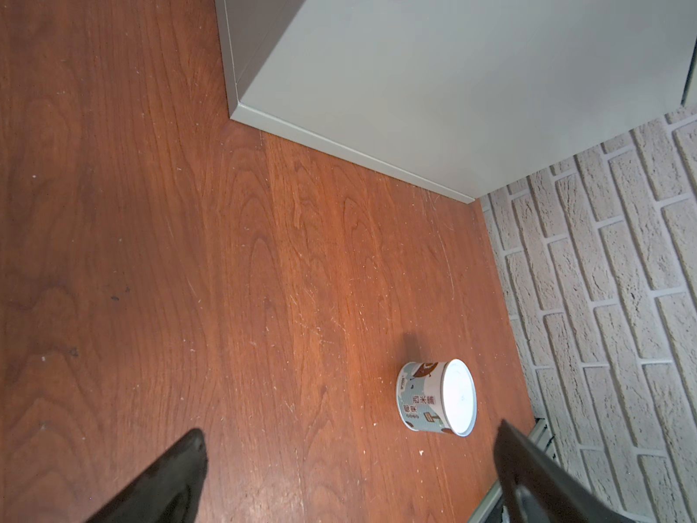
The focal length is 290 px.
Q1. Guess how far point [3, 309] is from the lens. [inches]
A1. 6.1 inches.

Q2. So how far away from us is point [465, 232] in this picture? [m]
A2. 0.610 meters.

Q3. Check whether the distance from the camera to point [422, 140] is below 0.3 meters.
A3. No.

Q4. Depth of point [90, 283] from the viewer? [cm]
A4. 18.2 centimeters.

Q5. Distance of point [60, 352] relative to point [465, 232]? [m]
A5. 0.611 meters.

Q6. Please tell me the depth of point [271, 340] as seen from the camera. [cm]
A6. 25.3 centimeters.

